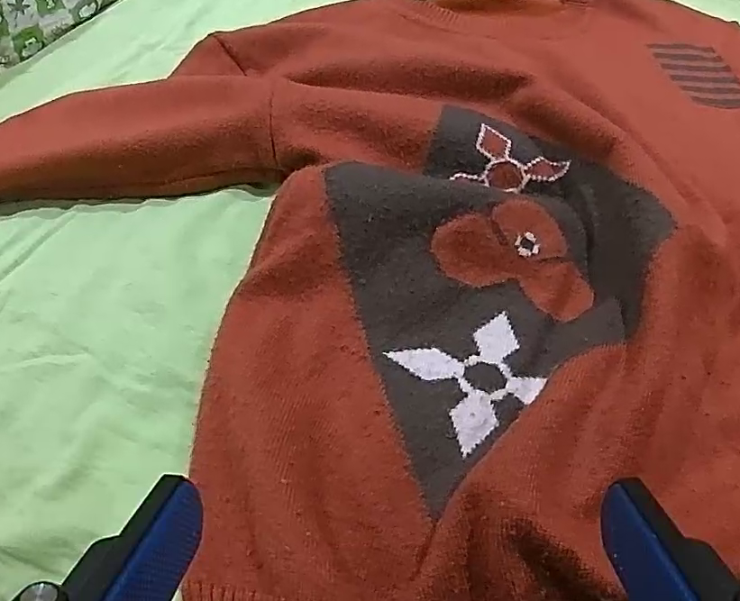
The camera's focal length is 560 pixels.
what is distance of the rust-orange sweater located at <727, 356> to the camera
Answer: Somewhere near 0.224 metres.
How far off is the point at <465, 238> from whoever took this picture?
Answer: 0.255 metres or so.
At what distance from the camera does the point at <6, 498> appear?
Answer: 0.197 metres.
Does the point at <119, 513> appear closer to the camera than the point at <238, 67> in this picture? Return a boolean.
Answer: true
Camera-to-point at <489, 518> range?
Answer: The point at <489, 518> sits about 0.161 metres away.
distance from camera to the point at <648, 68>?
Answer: Somewhere near 0.387 metres.
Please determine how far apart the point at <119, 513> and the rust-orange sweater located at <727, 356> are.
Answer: Around 0.279 metres, point to point.
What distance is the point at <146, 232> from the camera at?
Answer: 0.307 metres from the camera.
